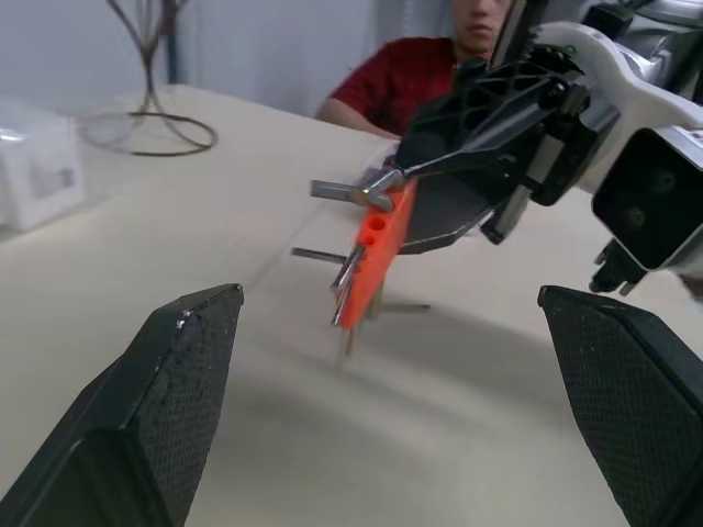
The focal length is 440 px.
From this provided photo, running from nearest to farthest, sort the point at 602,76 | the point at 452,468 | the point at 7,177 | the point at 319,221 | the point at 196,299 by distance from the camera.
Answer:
the point at 196,299 < the point at 602,76 < the point at 452,468 < the point at 7,177 < the point at 319,221

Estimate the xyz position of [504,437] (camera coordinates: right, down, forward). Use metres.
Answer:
(0.085, 0.096, 0.242)

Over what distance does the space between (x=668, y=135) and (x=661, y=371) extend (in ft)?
0.374

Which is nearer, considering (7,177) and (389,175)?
(389,175)

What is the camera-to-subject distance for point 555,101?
13.9 cm

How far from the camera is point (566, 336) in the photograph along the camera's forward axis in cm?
8.9

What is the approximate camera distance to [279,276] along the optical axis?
0.337 m

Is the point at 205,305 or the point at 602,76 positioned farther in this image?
the point at 602,76

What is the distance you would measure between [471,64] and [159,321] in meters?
0.145

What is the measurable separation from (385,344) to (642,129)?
0.626 ft

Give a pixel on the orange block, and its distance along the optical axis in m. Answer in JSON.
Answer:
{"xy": [372, 258], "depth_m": 0.108}

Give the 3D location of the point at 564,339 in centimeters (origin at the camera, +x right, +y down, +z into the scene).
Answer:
(4.4, 1.5, 9.0)

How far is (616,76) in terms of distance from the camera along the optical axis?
6.03 inches

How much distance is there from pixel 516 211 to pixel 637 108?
54 millimetres

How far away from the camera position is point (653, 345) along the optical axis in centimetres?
6.8

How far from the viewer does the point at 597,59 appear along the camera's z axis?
15.5 centimetres

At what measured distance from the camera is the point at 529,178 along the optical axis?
0.521 feet

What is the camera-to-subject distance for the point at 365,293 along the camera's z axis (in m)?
0.110
